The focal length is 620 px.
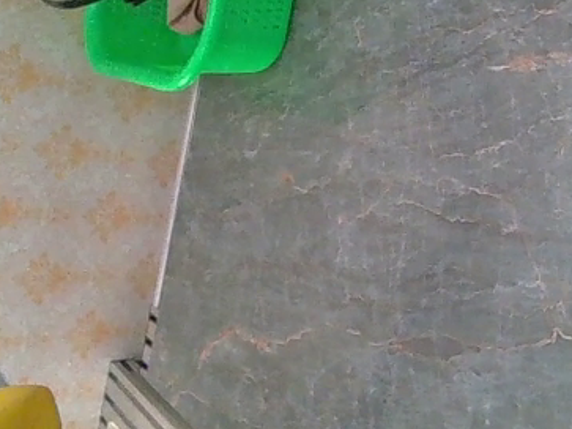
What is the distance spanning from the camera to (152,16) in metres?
0.67

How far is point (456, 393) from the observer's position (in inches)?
15.43

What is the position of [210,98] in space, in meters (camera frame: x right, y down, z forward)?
(-0.076, -0.119, 0.641)

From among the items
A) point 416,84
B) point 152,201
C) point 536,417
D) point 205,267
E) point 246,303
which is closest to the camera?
point 536,417

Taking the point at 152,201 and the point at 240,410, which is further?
the point at 152,201

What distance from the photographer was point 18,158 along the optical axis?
0.66 m

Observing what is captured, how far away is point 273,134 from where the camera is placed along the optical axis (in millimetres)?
556

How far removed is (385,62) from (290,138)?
11.9 centimetres

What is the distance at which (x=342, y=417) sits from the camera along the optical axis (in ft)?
1.55

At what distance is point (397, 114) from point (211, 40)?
151 millimetres

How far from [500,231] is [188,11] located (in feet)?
1.39

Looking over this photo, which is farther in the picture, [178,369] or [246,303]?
[178,369]

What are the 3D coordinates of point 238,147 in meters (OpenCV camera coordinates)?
(-0.044, -0.065, 0.598)

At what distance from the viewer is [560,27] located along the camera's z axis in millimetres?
341

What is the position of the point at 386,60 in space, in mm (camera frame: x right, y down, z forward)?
(75, -115, 450)

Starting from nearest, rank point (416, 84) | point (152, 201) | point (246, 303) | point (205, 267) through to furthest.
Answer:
point (416, 84) < point (246, 303) < point (205, 267) < point (152, 201)

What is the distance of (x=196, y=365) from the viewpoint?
0.64 meters

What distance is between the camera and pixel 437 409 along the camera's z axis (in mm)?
404

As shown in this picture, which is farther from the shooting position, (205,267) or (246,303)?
(205,267)

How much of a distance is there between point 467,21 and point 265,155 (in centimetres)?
23.1

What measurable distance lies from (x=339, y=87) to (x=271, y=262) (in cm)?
16.5

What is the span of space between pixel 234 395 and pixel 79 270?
0.852ft

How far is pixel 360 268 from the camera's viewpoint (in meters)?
0.47
